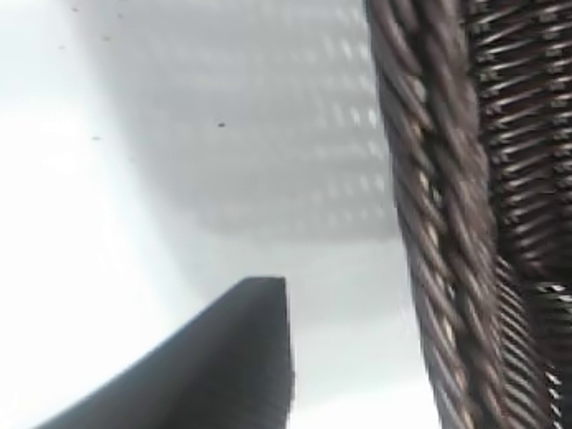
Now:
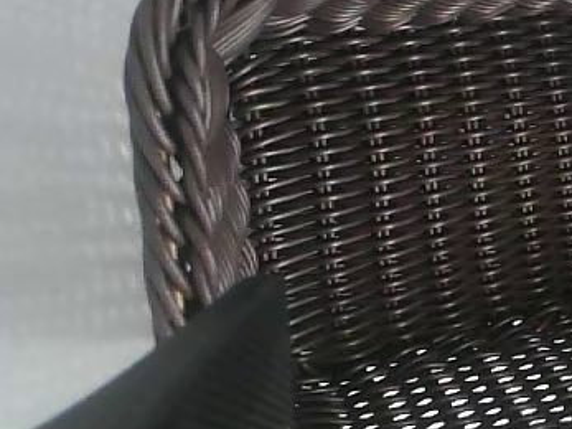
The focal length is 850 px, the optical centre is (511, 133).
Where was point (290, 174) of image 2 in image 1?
[519, 71]
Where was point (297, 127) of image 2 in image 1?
[525, 19]
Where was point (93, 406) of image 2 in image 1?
on the gripper
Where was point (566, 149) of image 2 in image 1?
out of view
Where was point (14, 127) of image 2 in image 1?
[239, 28]
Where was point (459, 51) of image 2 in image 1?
out of view
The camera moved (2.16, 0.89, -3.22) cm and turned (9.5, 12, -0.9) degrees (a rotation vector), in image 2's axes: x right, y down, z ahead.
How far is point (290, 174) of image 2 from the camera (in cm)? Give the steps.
Match in image 1: (519, 71)
Lens distortion: small
Without the rotation = (519, 71) rotated by (-9.5, -12, 0.9) degrees = (338, 212)
Parallax in x = 338 - 290 = 48 px
Pixels from centre = 338 - 511 = -173 px
Depth = (focal length * move right - pixels from centre * move ahead) / parallax = (850 * 2.16 - (-173) * (-3.22)) / 48 = (1836 - 557.06) / 48 = 1278.94 / 48 = 26.6 cm
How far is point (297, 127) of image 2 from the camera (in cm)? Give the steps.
Match in image 1: (525, 19)
Lens distortion: small
Without the rotation = (525, 19) rotated by (-9.5, -12, 0.9) degrees = (346, 159)
Parallax in x = 346 - 297 = 49 px
Pixels from centre = 346 - 511 = -165 px
Depth = (focal length * move right - pixels from centre * move ahead) / parallax = (850 * 2.16 - (-165) * (-3.22)) / 49 = (1836 - 531.3) / 49 = 1304.7 / 49 = 26.6 cm
